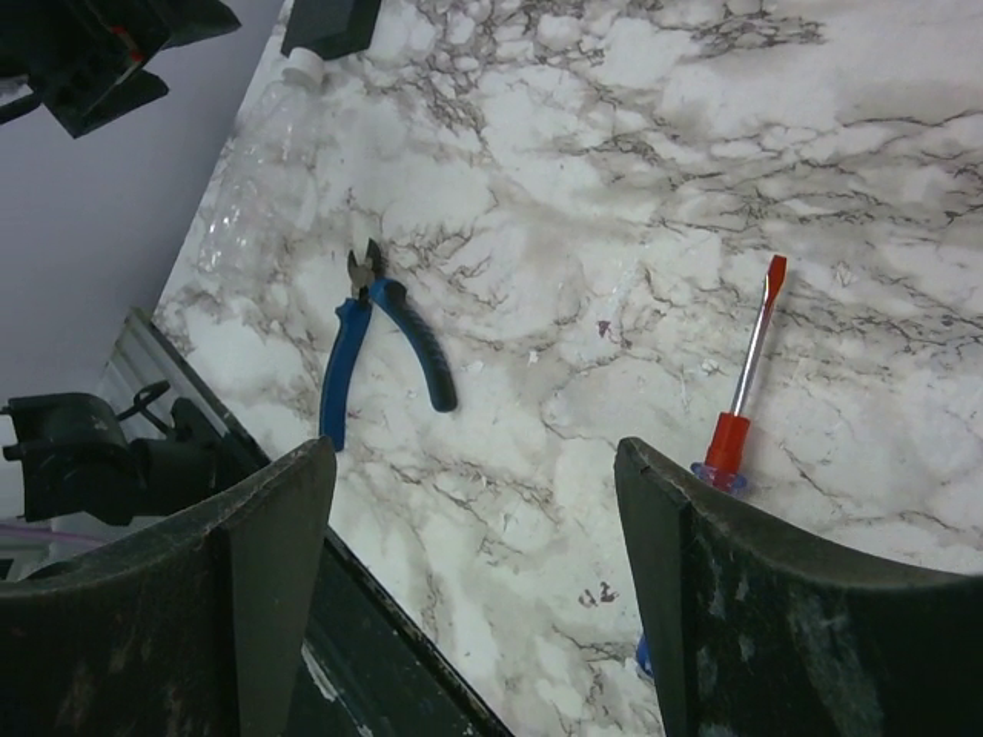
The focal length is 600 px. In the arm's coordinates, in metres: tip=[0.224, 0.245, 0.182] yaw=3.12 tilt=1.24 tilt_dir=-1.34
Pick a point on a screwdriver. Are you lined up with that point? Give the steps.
Screwdriver: pixel (728, 475)
Going straight down, the gripper lands at: (698, 497)
Offset right in the image ≈ 0.020 m
Offset up in the image ≈ 0.007 m
Image right, in the arm's axes = (cos(yaw), sin(yaw)) = (cos(3.12), sin(3.12)) = (-1.000, 0.022)
Image up, in the arm's axes = (-sin(yaw), cos(yaw)) = (-0.022, -1.000)
Move = offset right * image right + offset up * image up = 0.020 * (-1.000, 0.022) + 0.007 * (-0.022, -1.000) = (-0.020, -0.007) m
Goal = tip + move = (0.224, 0.245) + (-0.020, -0.007) = (0.204, 0.238) m
Distance to move = sqrt((-0.020)^2 + (-0.007)^2) = 0.021 m
Lined up (within 0.02 m)? 0.021 >= 0.02, so no
